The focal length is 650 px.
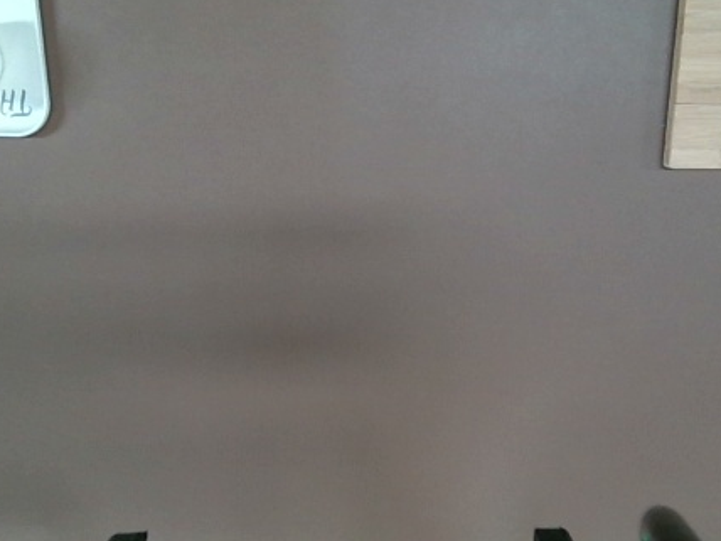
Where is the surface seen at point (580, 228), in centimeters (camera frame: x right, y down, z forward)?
(20.5, -3.9, 60.3)

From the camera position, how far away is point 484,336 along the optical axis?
2.088 feet

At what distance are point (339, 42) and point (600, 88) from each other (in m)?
0.23

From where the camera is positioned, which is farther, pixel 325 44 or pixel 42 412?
pixel 42 412

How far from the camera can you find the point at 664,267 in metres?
0.60

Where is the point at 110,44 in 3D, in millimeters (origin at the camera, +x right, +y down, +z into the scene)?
(-228, -206, 611)

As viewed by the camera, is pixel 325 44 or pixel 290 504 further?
pixel 290 504

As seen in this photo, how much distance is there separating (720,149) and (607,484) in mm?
348

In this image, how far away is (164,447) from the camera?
2.300ft

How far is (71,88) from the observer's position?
62.4 centimetres

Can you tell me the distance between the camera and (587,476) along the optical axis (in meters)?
0.66

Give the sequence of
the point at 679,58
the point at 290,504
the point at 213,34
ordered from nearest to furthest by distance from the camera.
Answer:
the point at 679,58 < the point at 213,34 < the point at 290,504

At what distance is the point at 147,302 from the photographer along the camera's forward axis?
0.67 metres

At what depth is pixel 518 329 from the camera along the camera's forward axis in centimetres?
63.1

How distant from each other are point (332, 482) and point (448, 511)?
0.13 meters

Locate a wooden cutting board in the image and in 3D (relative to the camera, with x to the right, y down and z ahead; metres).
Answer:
(716,98), at (0.307, -0.148, 0.555)

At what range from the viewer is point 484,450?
664 mm

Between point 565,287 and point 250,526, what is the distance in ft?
1.40
